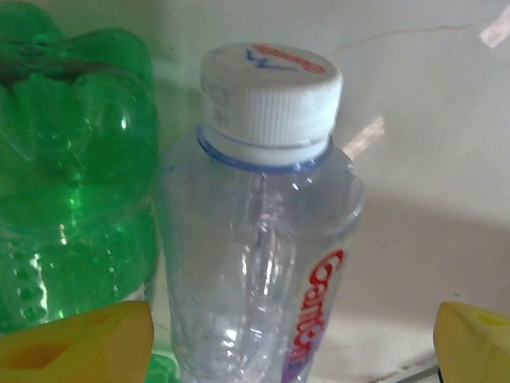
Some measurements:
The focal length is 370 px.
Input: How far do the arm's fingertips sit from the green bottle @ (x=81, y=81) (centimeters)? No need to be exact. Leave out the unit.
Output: 8
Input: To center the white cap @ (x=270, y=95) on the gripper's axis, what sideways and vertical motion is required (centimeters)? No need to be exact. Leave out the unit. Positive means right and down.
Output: (-1, -6)
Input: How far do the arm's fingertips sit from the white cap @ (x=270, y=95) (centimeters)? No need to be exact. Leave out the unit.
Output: 6
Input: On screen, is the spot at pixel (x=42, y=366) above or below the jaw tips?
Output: below
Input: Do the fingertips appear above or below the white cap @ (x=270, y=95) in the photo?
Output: below
